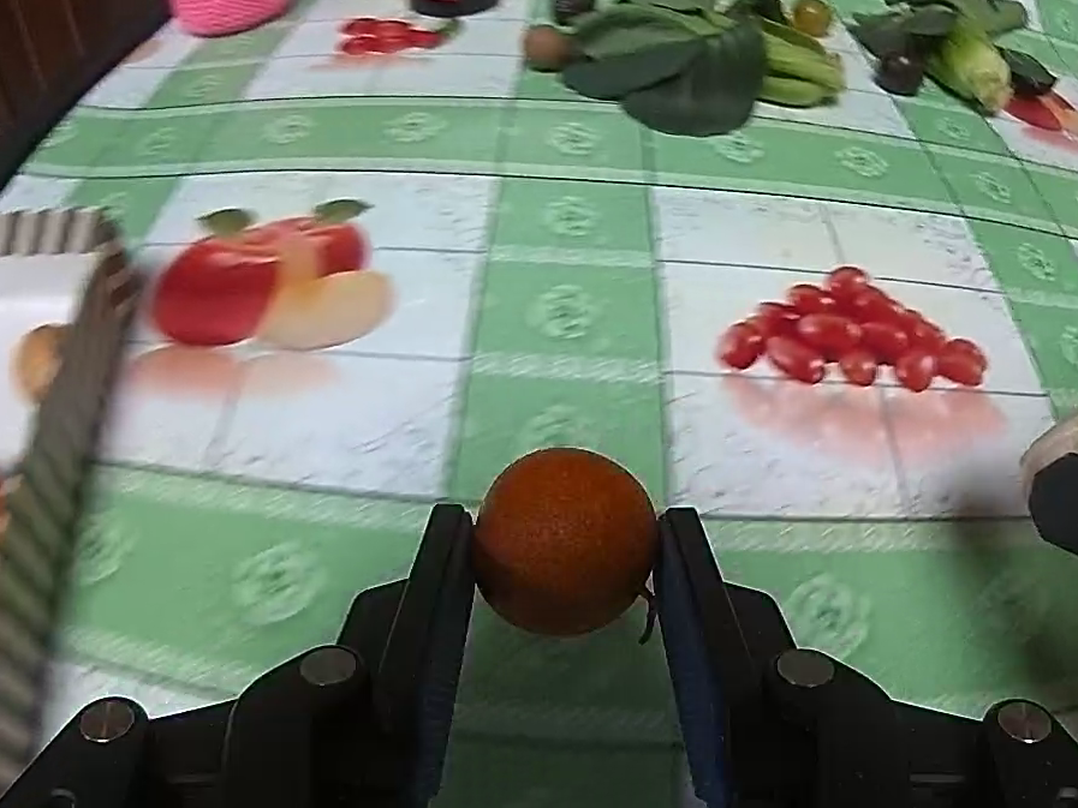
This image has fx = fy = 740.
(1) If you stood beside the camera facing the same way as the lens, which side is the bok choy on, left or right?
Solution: right
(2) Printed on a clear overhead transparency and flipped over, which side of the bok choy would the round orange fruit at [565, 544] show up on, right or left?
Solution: right
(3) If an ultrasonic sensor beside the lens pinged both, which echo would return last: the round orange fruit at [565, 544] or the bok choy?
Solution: the bok choy
